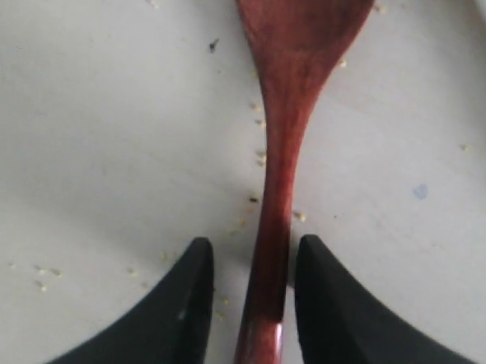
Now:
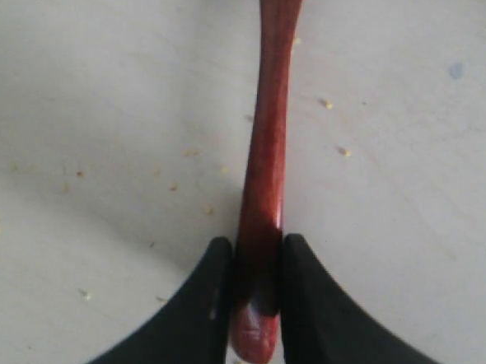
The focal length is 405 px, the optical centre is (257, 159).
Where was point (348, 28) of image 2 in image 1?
[320, 148]
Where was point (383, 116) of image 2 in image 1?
[353, 229]
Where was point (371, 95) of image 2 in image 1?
[341, 209]
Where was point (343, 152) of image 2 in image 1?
hidden
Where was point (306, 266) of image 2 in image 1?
on the gripper
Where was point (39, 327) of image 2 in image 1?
out of view
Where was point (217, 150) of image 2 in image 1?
hidden
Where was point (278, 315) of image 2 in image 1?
on the gripper
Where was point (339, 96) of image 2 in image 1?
[312, 209]
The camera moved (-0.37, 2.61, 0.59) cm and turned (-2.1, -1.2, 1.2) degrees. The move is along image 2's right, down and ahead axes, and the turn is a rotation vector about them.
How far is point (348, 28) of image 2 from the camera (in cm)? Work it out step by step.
Match in image 1: (320, 148)
Lens distortion: small
Corrected for the turn = (320, 148) rotated by (2.1, 1.2, -1.2) degrees = (328, 132)
Shift in y = 132 − 28 = 104 px
Pixels from centre = 132 − 159 = -27 px
Depth = (focal length × move down − pixels from centre × move ahead) ÷ shift = (405 × 2.61 − (-27) × 0.59) ÷ 104 = (1057.05 − (-15.93)) ÷ 104 = 1072.98 ÷ 104 = 10.3 cm
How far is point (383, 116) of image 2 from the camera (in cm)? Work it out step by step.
Match in image 1: (353, 229)
Lens distortion: small
Corrected for the turn = (353, 229) rotated by (2.1, 1.2, -1.2) degrees = (363, 212)
Shift in y = 212 − 116 = 96 px
Pixels from centre = 212 − 159 = 53 px
Depth = (focal length × move down − pixels from centre × move ahead) ÷ shift = (405 × 2.61 − 53 × 0.59) ÷ 96 = (1057.05 − 31.27) ÷ 96 = 1025.78 ÷ 96 = 10.7 cm
